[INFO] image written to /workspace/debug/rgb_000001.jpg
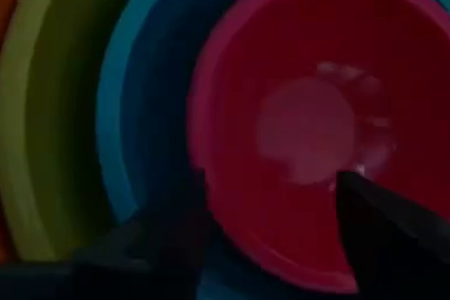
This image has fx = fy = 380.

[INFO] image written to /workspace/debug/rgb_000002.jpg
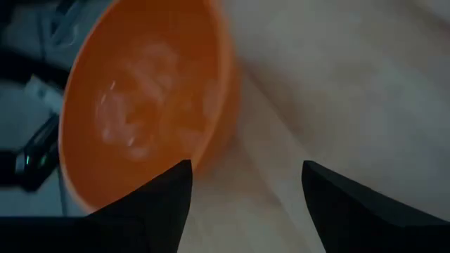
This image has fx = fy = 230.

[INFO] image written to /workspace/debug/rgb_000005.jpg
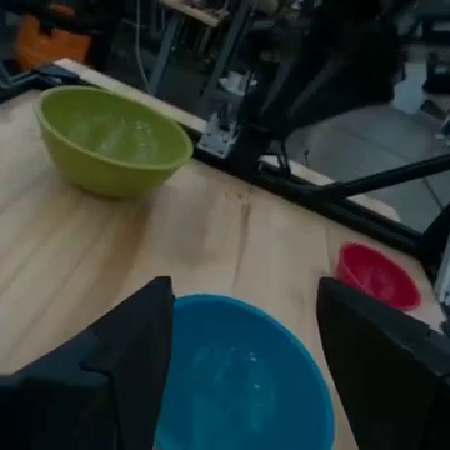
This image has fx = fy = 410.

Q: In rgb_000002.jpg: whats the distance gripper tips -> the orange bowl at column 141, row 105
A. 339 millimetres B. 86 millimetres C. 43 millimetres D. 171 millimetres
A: D
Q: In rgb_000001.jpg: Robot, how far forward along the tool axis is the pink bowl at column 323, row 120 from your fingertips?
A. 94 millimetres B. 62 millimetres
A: B
